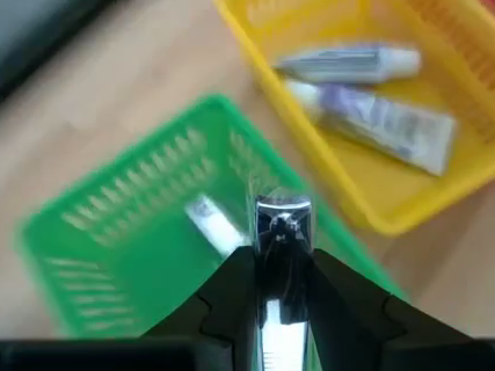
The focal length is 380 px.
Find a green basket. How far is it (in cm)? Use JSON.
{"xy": [109, 239], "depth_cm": 20.0}
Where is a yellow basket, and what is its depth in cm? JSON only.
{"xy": [485, 81], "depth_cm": 19.9}
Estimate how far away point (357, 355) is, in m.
0.067
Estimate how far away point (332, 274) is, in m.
0.086
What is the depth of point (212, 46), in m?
0.248
